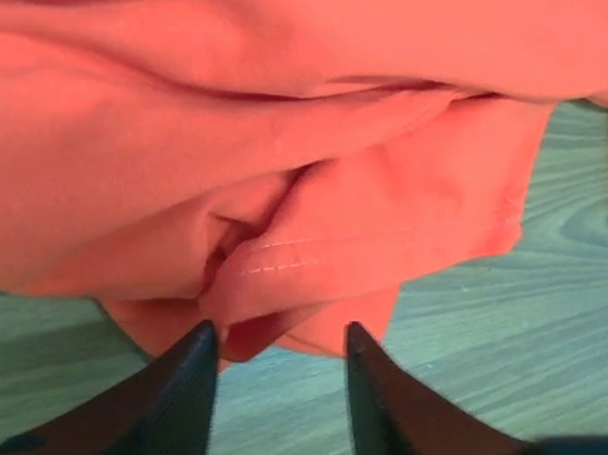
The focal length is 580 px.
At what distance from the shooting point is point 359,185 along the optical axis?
6.96 inches

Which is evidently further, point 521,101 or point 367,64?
point 521,101

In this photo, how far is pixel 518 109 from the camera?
0.667 feet

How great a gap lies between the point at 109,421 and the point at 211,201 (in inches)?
3.04

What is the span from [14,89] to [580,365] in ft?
0.890

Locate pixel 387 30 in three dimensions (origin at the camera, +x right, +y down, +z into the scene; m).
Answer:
(0.022, -0.052, 0.158)

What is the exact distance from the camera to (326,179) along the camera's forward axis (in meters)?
0.170

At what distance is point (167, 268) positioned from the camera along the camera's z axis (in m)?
0.148

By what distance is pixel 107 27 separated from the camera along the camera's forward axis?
14.2 centimetres

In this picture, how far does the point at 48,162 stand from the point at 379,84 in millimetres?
90

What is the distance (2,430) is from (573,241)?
0.783ft

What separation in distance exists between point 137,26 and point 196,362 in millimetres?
83

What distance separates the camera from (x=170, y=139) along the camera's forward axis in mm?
147

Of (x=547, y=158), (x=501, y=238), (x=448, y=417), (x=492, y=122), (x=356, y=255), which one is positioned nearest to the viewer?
(x=448, y=417)

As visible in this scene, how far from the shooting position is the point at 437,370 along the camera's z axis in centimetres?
23.0

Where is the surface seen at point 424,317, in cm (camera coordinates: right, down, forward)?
(4.6, 3.5, 22.2)

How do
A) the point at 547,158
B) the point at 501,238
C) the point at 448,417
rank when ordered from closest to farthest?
the point at 448,417 < the point at 501,238 < the point at 547,158

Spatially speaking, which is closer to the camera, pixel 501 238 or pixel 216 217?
pixel 216 217

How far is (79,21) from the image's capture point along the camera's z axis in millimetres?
141

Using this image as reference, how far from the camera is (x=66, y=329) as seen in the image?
15.3cm

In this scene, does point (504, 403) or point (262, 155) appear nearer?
point (262, 155)

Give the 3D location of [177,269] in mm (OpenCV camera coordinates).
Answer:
(-32, 11, 149)
